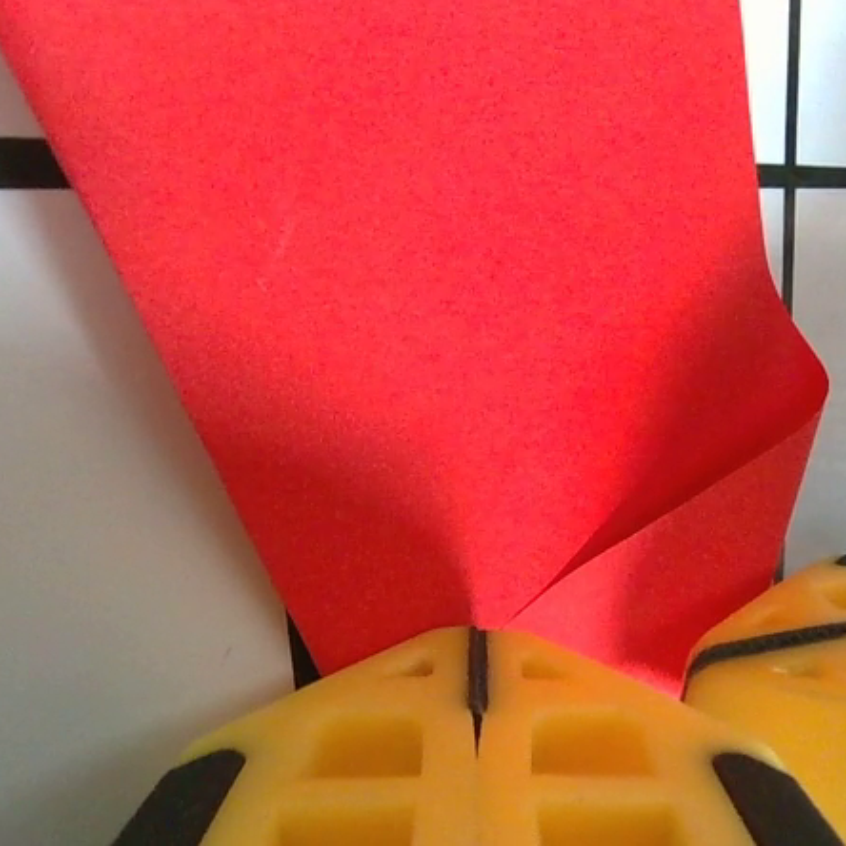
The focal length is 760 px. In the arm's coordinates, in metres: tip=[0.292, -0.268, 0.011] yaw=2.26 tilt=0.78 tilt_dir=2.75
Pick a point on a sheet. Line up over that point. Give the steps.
Sheet: pixel (433, 275)
Where the gripper would land: (463, 659)
Error right in the image ≈ -0.005 m
Error up in the image ≈ 0.048 m
Image right, in the arm's axes = (cos(yaw), sin(yaw)) = (cos(2.26), sin(2.26)) = (-0.636, 0.772)
Image up, in the arm's axes = (-sin(yaw), cos(yaw)) = (-0.772, -0.636)
Move = error right · image right + error up · image up = -0.005 · (-0.636, 0.772) + 0.048 · (-0.772, -0.636) = (-0.034, -0.034) m
Target = tip + move = (0.292, -0.268) + (-0.034, -0.034) = (0.258, -0.302) m
Length of the move = √((-0.034)² + (-0.034)²) = 0.048 m
Lined up already (within 0.02 m)? 0.048 ≥ 0.02, so no
